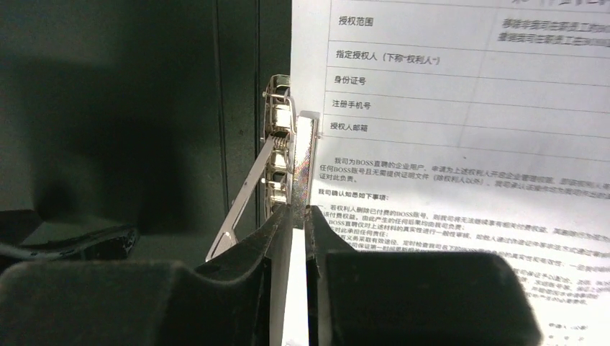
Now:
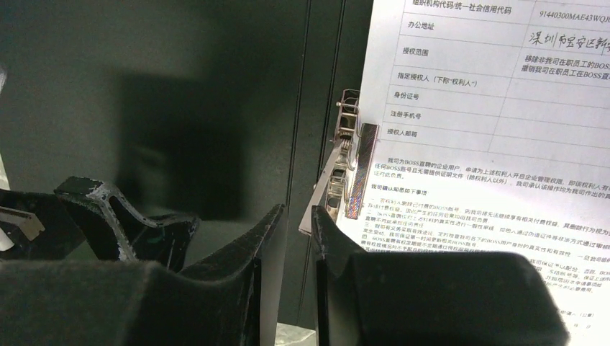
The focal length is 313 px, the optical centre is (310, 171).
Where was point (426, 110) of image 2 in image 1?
[377, 98]
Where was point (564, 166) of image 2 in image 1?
[555, 162]
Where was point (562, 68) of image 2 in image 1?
[554, 34]
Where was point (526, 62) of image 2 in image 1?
[505, 28]
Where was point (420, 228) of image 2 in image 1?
[381, 236]
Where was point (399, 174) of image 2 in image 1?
[350, 176]
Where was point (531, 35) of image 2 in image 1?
out of view
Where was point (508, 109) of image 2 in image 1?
[482, 92]
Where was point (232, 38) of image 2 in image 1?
[126, 15]
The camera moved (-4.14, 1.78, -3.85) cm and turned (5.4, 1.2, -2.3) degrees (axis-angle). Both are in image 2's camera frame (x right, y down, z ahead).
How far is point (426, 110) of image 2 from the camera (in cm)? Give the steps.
Match in image 1: (377, 98)
Lens distortion: small
With the camera's turn undone = (377, 98) rotated by (-5.4, -1.2, 2.3) degrees = (371, 131)
Disparity in x = 371 − 426 = -55 px
Pixels from centre = 371 − 310 = 61 px
Depth = (focal length × move right − pixels from centre × move ahead) ÷ disparity = (313 × (-4.14) − 61 × (-3.85)) ÷ (-55) = (-1295.82 − (-234.85)) ÷ (-55) = -1060.97 ÷ (-55) = 19.3 cm
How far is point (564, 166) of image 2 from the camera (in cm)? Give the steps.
Match in image 1: (555, 162)
Lens distortion: small
With the camera's turn undone = (555, 162) rotated by (-5.4, -1.2, 2.3) degrees = (545, 201)
Disparity in y = 201 − 166 = 35 px
Pixels from centre = 201 − 171 = 30 px
Depth = (focal length × move down − pixels from centre × move ahead) ÷ disparity = (313 × 1.78 − 30 × (-3.85)) ÷ 35 = (557.14 − (-115.5)) ÷ 35 = 672.64 ÷ 35 = 19.2 cm
